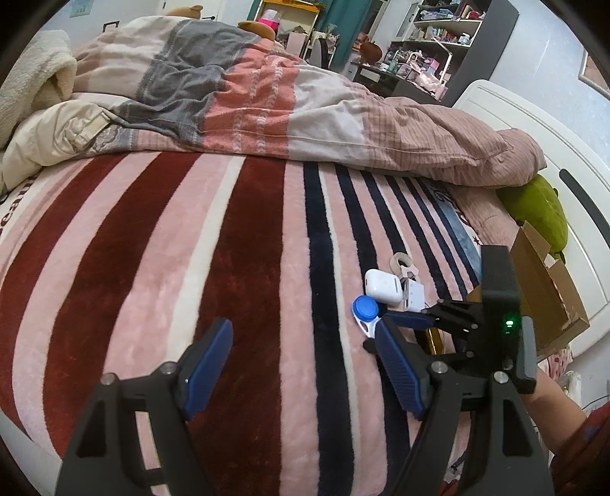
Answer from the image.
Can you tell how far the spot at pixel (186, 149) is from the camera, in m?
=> 0.332 m
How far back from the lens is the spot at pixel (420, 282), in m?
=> 0.315 m
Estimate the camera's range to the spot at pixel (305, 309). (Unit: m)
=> 0.228 m
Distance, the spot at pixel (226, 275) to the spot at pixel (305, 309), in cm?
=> 8.5 cm
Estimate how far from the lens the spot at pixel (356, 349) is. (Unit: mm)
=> 218 mm
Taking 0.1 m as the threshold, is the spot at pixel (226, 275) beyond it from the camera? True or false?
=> true
